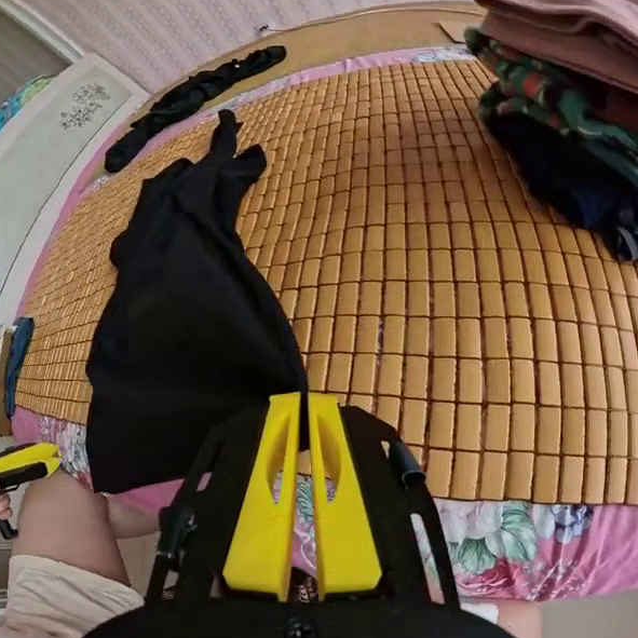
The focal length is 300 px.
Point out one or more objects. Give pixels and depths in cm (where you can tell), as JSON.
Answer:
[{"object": "bamboo mat", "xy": [451, 280], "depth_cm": 30.8}, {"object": "black long sleeve", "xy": [182, 333]}, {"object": "pink floral sheet", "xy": [541, 535], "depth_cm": 17.3}]

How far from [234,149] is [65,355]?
589 mm

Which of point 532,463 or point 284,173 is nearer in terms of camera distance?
point 532,463

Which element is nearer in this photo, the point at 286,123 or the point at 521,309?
the point at 521,309

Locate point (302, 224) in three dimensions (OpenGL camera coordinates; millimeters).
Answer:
(-21, 134, -423)

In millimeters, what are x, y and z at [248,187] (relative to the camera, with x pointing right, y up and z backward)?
(-120, 239, -521)

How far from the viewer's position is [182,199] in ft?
1.686

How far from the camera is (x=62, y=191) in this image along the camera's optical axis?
3.676ft

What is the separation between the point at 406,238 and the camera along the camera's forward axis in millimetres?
352

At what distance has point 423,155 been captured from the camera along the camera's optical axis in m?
0.414

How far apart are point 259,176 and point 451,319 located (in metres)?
0.421

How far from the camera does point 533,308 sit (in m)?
0.264

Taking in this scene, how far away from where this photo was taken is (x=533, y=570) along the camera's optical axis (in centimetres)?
16.3

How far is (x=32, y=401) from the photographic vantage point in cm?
56.4

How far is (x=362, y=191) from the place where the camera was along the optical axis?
41.4cm

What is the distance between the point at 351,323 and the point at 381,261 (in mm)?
82

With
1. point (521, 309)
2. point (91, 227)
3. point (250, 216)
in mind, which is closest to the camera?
point (521, 309)

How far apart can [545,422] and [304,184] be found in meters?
0.450
